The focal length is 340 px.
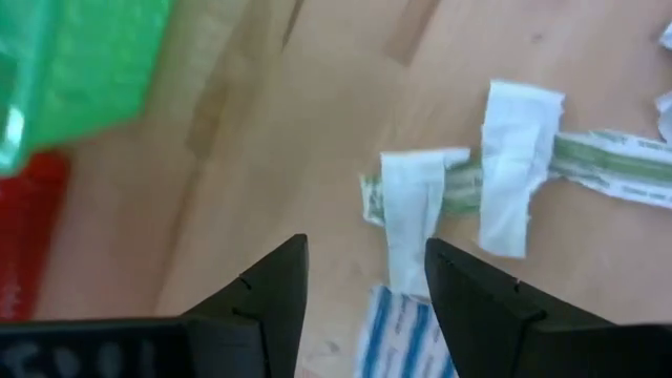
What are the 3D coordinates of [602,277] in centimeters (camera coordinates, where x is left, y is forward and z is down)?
(-9.8, 12.5, 3.2)

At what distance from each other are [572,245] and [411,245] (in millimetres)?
59

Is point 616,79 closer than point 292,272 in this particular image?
No

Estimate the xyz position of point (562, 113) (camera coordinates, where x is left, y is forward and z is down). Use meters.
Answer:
(-0.077, 0.116, -0.027)

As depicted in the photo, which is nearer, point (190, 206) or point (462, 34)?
point (462, 34)

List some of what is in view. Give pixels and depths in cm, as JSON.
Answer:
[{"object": "green-printed packet", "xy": [588, 160], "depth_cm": 11.6}]

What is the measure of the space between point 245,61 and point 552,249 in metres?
0.134

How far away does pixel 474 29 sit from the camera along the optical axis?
0.376ft

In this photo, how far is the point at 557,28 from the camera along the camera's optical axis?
4.40 inches

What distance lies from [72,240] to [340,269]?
0.118 meters

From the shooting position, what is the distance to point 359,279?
0.136 m

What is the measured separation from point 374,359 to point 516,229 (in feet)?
0.250

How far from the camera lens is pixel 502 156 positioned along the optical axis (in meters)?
0.119

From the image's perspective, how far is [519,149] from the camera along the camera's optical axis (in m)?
0.117

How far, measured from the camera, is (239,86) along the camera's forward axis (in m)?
0.127

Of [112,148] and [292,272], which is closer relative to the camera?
[292,272]

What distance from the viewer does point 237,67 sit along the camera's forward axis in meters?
0.126

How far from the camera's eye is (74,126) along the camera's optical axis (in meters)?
0.095
